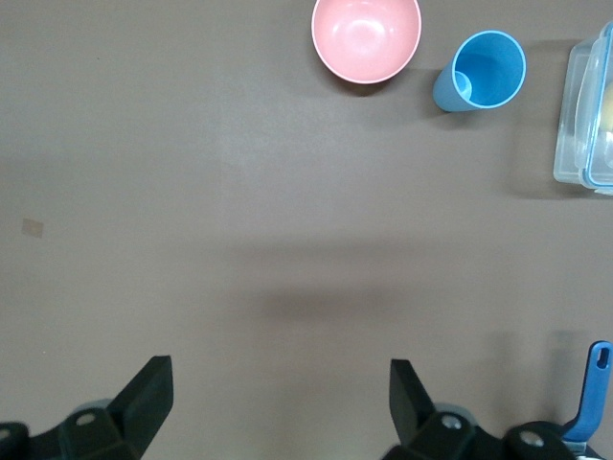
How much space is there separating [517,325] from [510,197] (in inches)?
7.81

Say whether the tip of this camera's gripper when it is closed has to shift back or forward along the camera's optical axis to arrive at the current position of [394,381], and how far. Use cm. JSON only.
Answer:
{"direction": "back", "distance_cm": 2.3}

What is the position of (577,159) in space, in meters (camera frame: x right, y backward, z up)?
(0.353, -0.483, 0.095)

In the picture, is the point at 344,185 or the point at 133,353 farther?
the point at 133,353

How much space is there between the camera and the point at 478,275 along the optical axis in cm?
55.5

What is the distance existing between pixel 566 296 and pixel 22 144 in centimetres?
83.3

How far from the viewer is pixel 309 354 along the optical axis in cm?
57.3

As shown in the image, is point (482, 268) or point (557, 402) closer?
point (482, 268)

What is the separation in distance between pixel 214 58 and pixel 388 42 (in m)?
0.236

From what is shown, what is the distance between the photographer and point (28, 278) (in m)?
0.551

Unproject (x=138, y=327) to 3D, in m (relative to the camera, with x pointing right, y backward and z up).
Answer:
(-0.261, -0.565, -0.147)

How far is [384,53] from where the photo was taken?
485 millimetres

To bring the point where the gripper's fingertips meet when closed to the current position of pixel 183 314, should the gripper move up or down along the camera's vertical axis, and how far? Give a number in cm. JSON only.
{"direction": "down", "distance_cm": 6.7}

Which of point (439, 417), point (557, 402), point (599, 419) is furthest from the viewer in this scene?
point (557, 402)

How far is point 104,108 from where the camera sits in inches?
20.26

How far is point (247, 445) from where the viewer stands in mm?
598

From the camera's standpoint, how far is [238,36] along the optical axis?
502mm

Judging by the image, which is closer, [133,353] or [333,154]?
[333,154]

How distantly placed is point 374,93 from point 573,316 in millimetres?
456

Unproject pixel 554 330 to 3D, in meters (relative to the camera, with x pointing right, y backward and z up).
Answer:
(0.381, -0.570, -0.153)

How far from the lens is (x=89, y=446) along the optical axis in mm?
95

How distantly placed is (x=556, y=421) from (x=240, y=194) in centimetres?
62.0

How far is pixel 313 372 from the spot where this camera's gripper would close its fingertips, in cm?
44.4

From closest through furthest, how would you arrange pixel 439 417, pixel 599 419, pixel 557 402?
pixel 439 417
pixel 599 419
pixel 557 402

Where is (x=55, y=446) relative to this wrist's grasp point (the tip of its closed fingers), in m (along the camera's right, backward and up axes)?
(-0.057, 0.066, 0.003)

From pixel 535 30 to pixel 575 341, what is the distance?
46.6cm

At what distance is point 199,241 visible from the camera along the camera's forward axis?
1.785 ft
